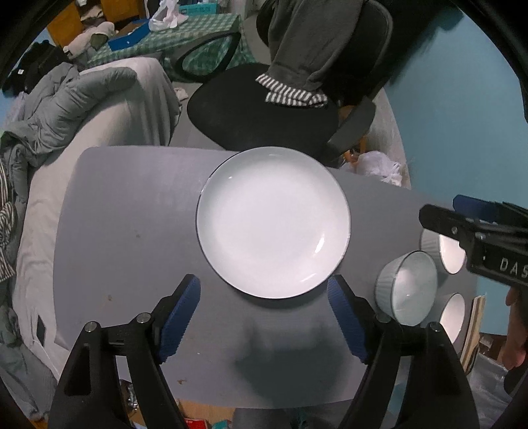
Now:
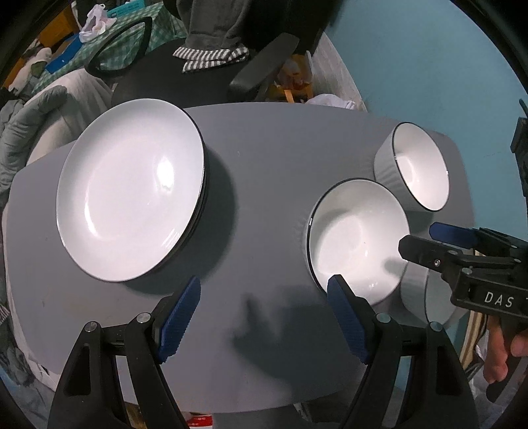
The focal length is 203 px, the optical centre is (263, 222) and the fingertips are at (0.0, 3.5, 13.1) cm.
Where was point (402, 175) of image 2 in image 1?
[439, 245]
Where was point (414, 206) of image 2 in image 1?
[441, 268]
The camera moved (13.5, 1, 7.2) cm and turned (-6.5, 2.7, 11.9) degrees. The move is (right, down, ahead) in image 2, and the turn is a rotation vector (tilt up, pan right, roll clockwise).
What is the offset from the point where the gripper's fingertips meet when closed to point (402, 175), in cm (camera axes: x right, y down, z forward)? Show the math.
Same point in image 1: (439, 245)
Lens distortion: too large to triangulate
Estimated depth ≈ 17.3 cm
Right of the camera ≈ 14.6 cm
Down from the camera ≈ -4.9 cm
Offset = (right, down, depth) - fingertips = (14.6, -4.9, 17.3) - (0.0, 3.5, 13.1) = (14.6, -8.4, 4.2) cm
Would the fingertips close on that exact spot? no
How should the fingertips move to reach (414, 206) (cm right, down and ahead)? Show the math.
Same point in image 1: (441, 268)
Lens distortion: too large to triangulate
Estimated depth ≈ 18.7 cm
Right of the camera ≈ 17.5 cm
Down from the camera ≈ -1.8 cm
Offset = (right, down, depth) - fingertips = (17.5, -1.8, 18.7) - (0.0, 3.5, 13.1) = (17.5, -5.3, 5.6) cm
Would the fingertips close on that exact spot? no
